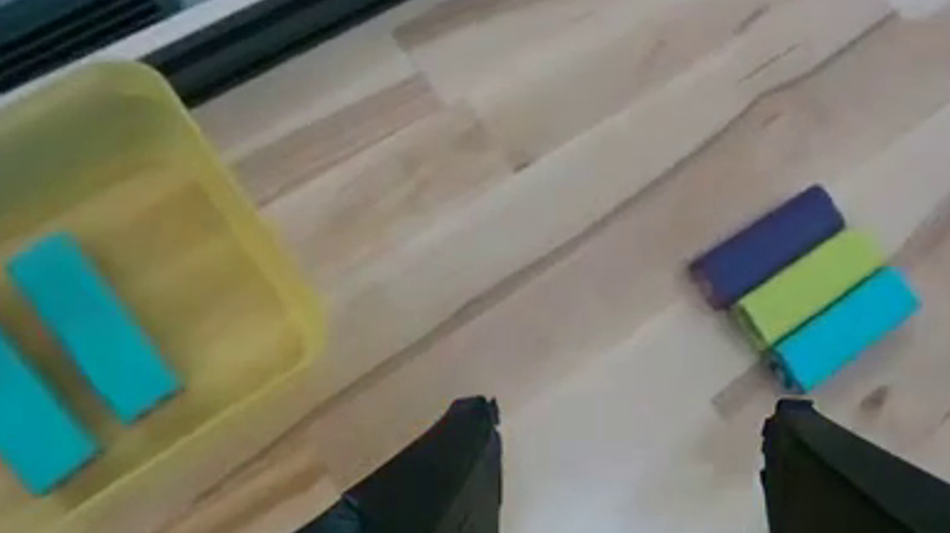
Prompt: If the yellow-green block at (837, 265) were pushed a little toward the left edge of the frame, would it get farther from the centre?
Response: No

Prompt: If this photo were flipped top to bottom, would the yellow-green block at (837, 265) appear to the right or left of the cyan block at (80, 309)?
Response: Right

